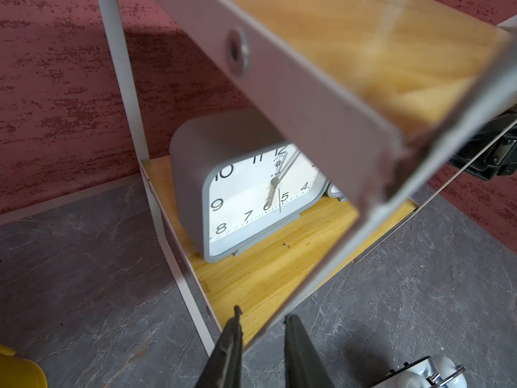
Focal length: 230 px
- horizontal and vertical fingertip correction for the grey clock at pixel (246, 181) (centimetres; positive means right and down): (-1.2, -2.5)
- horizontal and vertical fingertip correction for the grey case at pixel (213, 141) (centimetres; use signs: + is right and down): (-3.1, -5.5)
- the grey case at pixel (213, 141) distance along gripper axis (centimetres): 7.6
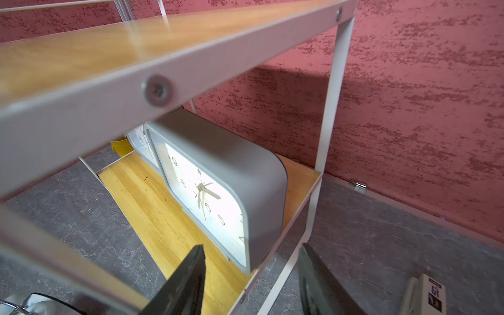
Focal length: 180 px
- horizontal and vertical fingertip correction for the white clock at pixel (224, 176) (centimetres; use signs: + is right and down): (-1.6, -2.8)
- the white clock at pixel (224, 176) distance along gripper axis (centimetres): 2.9
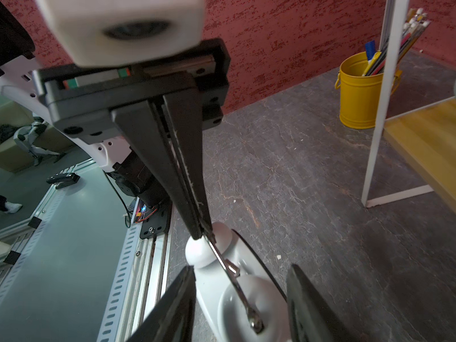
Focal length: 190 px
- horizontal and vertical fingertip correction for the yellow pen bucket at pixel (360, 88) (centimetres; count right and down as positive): (22.8, -5.0)
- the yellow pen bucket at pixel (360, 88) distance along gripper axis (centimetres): 32.7
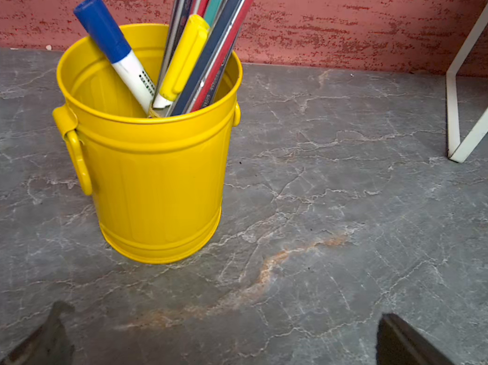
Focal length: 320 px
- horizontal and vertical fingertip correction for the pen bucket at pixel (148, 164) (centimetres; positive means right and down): (-3.5, -1.6)
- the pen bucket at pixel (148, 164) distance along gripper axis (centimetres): 7.0
